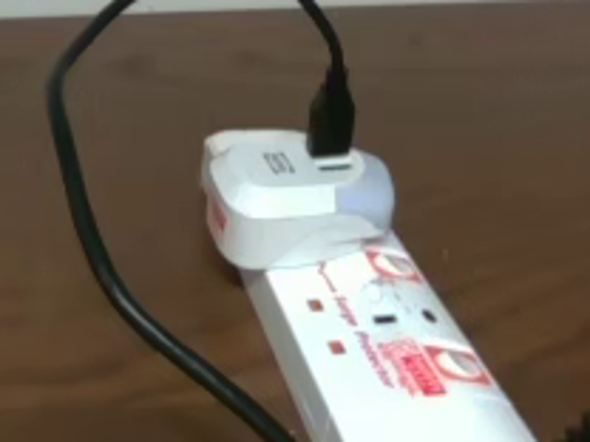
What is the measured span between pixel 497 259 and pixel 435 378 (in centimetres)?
12.0

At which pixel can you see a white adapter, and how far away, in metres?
[296,194], 0.351 metres

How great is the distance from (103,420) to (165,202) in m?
0.134

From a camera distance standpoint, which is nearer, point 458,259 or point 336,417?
point 336,417

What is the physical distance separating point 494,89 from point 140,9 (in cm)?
23.1

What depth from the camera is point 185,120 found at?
0.489 m

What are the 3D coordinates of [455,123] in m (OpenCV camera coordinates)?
(0.083, -0.054, 0.521)

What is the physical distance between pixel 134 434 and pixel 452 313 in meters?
0.143

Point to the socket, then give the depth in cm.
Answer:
(395,378), 31.5 cm

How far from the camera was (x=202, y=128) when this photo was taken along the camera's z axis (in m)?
0.485

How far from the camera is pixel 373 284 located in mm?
351

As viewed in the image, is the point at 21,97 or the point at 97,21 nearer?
the point at 21,97

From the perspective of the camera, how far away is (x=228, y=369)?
0.342m

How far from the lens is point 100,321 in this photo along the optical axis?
35.2 cm

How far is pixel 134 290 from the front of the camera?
1.218ft

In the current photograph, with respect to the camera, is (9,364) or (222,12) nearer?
(9,364)

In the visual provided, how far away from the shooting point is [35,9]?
588mm

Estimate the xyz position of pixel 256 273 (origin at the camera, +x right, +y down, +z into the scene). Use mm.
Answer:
(-16, 20, 366)

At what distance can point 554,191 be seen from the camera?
47.7 cm
